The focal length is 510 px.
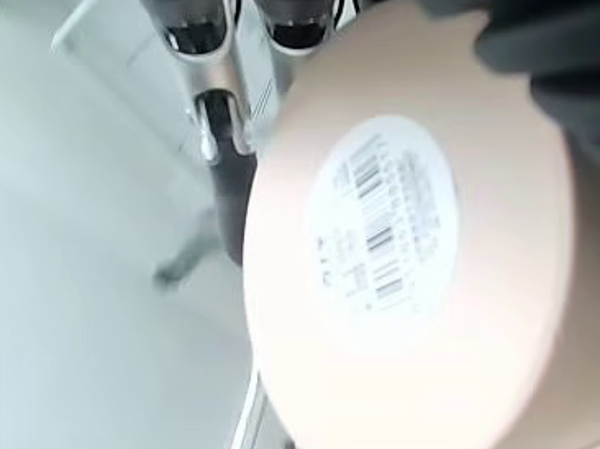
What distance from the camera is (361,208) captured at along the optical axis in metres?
0.09

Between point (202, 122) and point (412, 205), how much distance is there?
0.257 feet

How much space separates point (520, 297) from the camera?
62mm

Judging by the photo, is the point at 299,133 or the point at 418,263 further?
the point at 299,133

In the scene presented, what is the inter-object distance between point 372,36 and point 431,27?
0.01 m

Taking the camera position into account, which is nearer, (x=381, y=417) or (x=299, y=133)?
(x=381, y=417)

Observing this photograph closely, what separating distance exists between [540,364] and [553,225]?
0.059ft

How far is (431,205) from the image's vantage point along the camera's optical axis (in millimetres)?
76

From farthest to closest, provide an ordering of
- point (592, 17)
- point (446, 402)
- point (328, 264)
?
1. point (328, 264)
2. point (446, 402)
3. point (592, 17)

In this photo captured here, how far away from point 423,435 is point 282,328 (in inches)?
1.51

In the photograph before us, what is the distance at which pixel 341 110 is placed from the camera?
9.3cm

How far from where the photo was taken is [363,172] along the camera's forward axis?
0.09 meters

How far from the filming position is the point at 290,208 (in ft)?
0.34

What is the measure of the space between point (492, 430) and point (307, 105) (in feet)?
0.22

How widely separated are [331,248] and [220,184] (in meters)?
0.07

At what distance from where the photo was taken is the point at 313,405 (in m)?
0.09

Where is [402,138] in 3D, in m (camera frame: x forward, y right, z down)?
(0.082, 0.017, -0.014)

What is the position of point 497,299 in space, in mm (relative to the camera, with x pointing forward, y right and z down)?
(65, 26, 10)

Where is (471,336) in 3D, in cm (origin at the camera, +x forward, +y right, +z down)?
(6.8, 2.4, 1.6)

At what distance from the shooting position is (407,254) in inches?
3.13

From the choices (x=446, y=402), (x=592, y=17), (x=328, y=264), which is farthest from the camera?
(x=328, y=264)

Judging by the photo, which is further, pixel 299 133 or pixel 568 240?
pixel 299 133

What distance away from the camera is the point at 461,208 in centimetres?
7.1
